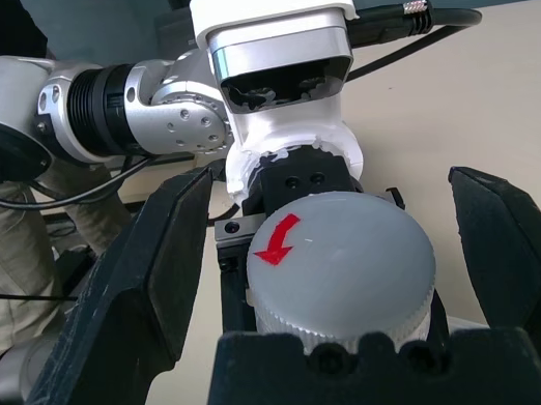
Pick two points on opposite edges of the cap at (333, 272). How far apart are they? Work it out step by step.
Actual span ≈ 4.6 cm
Edge pixels: (247, 272), (434, 272)
Apparent span = 434 − 247 = 187 px
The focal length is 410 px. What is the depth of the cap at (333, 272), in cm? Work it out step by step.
Distance = focal length × actual span / apparent span = 410 × 4.6 / 187 = 10.1 cm
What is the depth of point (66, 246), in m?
1.067
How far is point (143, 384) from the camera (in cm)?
7.9
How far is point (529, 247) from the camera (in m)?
0.083
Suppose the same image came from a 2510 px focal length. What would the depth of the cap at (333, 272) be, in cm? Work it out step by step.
Distance = focal length × actual span / apparent span = 2510 × 4.6 / 187 = 61.7 cm
